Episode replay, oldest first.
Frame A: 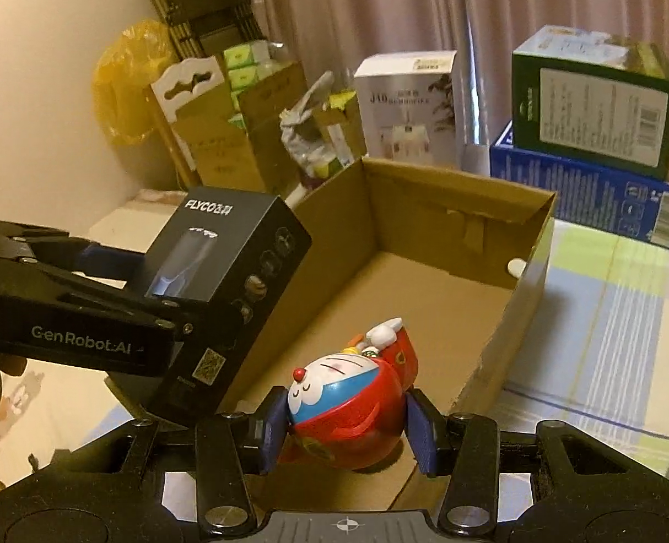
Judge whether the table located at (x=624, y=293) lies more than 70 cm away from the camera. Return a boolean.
False
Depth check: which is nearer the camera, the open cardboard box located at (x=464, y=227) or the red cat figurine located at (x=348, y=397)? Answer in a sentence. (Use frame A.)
That's the red cat figurine.
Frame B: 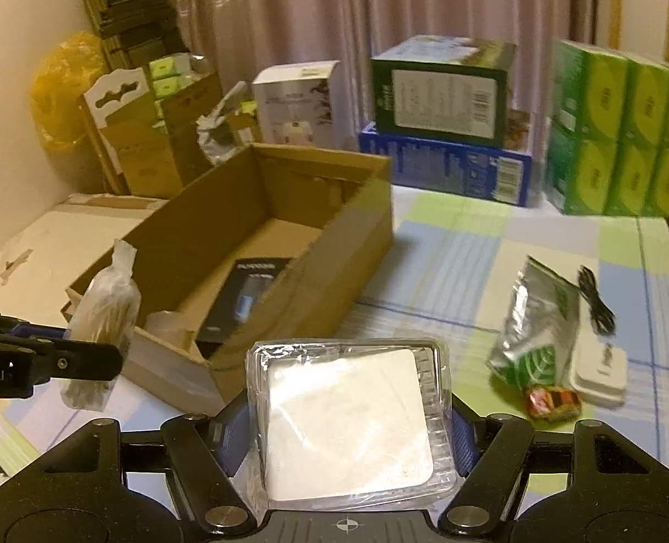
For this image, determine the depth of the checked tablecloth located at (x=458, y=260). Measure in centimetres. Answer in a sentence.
The checked tablecloth located at (x=458, y=260) sits about 52.1 cm away.
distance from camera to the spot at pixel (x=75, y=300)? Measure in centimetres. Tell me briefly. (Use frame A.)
10.8 cm, roughly.
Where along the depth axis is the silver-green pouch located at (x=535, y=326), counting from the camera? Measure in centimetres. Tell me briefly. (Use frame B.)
37.6 cm from the camera.
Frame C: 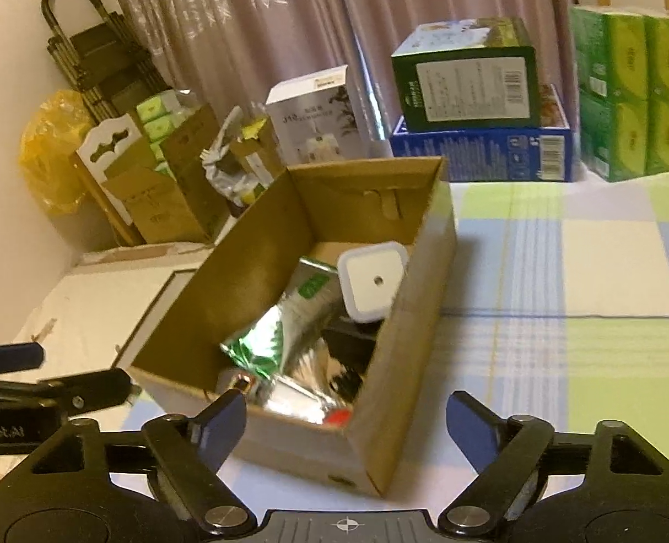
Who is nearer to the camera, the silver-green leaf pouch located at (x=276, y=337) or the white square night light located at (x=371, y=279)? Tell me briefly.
Looks like the white square night light.
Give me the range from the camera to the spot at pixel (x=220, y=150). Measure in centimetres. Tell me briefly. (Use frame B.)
Maybe 129.9 cm.
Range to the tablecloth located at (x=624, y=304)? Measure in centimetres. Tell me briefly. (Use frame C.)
About 37.1 cm from the camera.
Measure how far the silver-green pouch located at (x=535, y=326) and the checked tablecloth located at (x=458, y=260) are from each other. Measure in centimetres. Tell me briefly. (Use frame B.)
Roughly 16.5 cm in a straight line.
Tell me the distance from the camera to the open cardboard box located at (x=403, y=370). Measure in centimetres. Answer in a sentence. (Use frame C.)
The depth is 32.2 cm.
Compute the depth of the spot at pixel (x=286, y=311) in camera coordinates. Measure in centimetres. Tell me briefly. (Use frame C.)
Looks like 43.8 cm.
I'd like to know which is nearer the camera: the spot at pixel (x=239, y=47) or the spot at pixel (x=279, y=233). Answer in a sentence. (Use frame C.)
Pretty sure it's the spot at pixel (x=279, y=233).
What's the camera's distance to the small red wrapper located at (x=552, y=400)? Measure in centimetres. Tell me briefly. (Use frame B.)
Looks like 31.3 cm.
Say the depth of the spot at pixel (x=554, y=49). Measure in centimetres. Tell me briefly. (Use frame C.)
Maybe 116.5 cm.
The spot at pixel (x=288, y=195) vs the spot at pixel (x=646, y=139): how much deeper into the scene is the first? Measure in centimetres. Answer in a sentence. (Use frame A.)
It's 101.0 cm farther away.
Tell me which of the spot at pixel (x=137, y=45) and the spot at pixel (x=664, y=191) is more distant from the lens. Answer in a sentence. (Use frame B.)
That's the spot at pixel (x=137, y=45).
